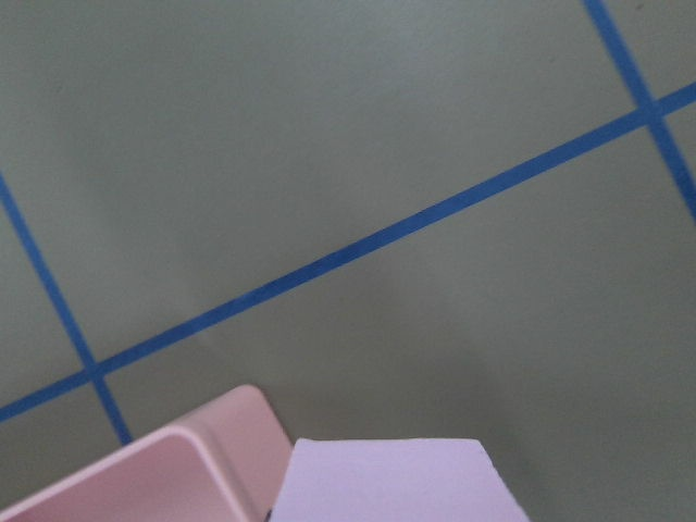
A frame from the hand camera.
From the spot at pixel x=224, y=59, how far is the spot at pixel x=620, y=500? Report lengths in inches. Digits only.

14.6

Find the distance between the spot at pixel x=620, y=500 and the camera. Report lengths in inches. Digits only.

12.1

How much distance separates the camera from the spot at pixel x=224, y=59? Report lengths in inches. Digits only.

12.7

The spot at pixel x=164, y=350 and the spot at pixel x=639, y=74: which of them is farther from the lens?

spot at pixel x=164, y=350

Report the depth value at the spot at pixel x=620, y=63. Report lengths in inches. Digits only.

11.5

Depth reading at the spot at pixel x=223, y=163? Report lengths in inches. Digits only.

12.8

